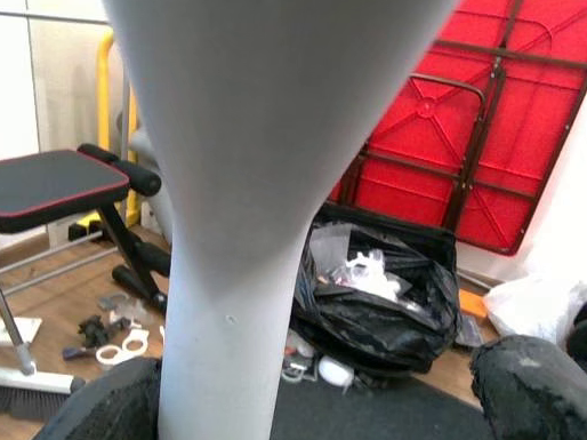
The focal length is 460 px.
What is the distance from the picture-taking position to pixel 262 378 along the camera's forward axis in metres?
0.082

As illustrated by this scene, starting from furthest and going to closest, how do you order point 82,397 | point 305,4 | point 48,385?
1. point 48,385
2. point 82,397
3. point 305,4

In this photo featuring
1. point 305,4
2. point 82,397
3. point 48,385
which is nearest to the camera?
point 305,4

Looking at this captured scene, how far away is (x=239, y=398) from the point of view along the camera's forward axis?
8.0 cm

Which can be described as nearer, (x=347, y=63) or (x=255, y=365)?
(x=347, y=63)

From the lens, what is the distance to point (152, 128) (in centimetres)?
6.0

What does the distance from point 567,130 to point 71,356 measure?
4.870 ft

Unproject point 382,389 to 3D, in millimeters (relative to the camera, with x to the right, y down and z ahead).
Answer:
(225, 431, 1190)

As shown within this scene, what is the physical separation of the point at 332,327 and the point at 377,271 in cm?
22.7

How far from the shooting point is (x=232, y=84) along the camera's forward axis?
4.9cm

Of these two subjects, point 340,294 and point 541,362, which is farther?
point 340,294

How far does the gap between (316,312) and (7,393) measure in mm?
699

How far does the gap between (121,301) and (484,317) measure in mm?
1126

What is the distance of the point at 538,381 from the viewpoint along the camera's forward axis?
0.253ft

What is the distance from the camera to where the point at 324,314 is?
45.84 inches

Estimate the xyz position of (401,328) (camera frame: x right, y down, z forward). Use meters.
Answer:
(0.264, 0.266, 1.146)

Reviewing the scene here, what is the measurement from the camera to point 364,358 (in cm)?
115.4

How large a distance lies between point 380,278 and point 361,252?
124 millimetres

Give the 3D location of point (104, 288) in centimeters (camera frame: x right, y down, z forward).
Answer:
(-57.2, 20.7, 138.0)

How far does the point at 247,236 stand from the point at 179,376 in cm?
3.2

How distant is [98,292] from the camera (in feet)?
4.458

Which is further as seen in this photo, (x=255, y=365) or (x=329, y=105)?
(x=255, y=365)

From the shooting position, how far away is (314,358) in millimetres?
1222
